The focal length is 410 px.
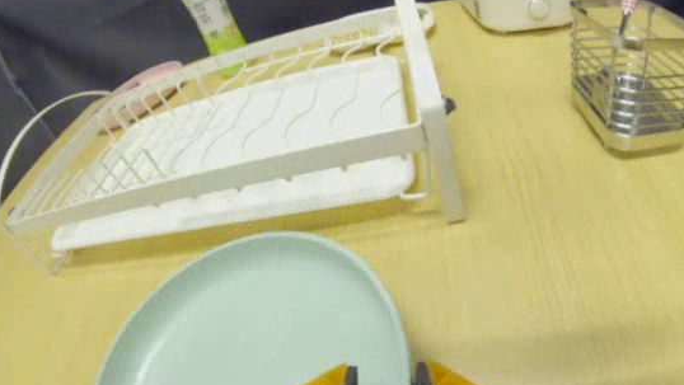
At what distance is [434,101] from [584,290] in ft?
0.443

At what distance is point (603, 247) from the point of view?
0.641 feet

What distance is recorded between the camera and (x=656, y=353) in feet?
0.435

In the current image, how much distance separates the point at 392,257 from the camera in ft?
0.771

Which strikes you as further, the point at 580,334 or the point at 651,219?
the point at 651,219

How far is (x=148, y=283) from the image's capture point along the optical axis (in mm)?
282

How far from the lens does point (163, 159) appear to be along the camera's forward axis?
41.2cm

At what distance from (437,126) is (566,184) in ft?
0.387

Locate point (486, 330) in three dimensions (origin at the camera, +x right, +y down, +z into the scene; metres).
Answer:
(0.068, 0.076, 0.177)

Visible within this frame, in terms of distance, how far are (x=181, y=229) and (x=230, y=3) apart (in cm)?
66.4

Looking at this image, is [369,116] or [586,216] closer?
[586,216]

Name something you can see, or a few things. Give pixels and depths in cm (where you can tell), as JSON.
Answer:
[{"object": "small tube", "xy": [214, 12], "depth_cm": 51.9}, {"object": "basket", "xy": [633, 79]}, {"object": "table", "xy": [647, 277], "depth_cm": 16.8}, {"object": "plate", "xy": [240, 352]}, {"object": "dish rack", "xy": [253, 123], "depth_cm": 42.2}]

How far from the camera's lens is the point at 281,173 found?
232 millimetres

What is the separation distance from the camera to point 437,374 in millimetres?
130

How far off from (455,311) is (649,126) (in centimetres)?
20.5

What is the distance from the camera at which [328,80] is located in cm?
47.4

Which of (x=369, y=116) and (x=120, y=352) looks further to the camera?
(x=369, y=116)

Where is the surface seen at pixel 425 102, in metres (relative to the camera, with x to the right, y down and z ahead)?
(0.040, -0.051, 0.192)
